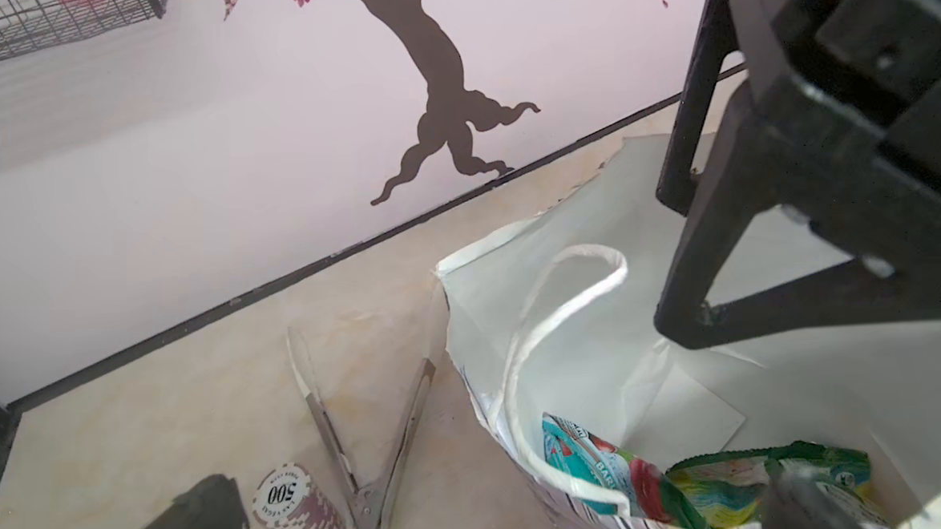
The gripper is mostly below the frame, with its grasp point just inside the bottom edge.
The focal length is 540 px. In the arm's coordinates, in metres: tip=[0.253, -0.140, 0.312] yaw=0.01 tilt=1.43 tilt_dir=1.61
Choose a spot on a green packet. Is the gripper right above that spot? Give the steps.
Green packet: at (723, 481)
Spot straight below the gripper: below the image
Error right in the image ≈ 0.100 m
Error up in the image ≈ 0.145 m
Image right, in the arm's axes = (cos(yaw), sin(yaw)) = (cos(0.01), sin(0.01)) = (1.000, 0.010)
Image up, in the arm's axes = (-sin(yaw), cos(yaw)) = (-0.010, 1.000)
Move = error right × image right + error up × image up = 0.100 × (1.000, 0.010) + 0.145 × (-0.010, 1.000) = (0.099, 0.146) m
Goal = tip + move = (0.253, -0.140) + (0.099, 0.146) = (0.352, 0.006) m
Length of the move = √(0.099² + 0.146²) = 0.176 m
Lined up (within 0.02 m)? 0.176 ≥ 0.02, so no
